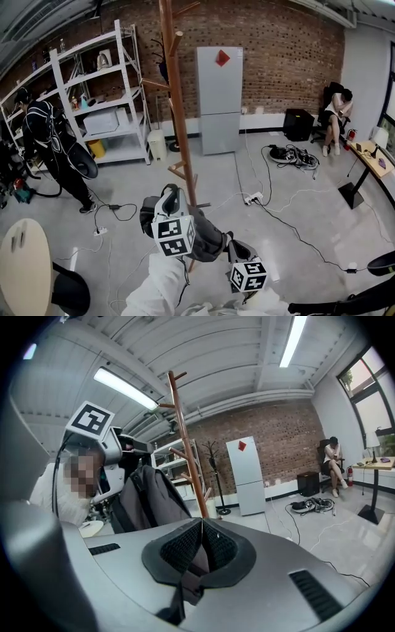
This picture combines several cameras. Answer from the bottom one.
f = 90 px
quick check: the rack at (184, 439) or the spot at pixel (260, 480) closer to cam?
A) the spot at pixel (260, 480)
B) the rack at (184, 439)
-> B) the rack at (184, 439)
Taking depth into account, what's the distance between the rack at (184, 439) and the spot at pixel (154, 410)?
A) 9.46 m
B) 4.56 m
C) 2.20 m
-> C) 2.20 m
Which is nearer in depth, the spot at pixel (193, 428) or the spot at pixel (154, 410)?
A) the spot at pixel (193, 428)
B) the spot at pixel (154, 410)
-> B) the spot at pixel (154, 410)
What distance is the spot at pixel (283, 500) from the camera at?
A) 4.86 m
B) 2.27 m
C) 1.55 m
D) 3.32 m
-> C) 1.55 m
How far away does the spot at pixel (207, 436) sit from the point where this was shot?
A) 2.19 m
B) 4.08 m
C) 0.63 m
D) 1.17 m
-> A) 2.19 m
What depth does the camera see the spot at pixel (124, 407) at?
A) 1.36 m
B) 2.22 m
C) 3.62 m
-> A) 1.36 m
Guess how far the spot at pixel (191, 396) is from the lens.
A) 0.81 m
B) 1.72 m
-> B) 1.72 m
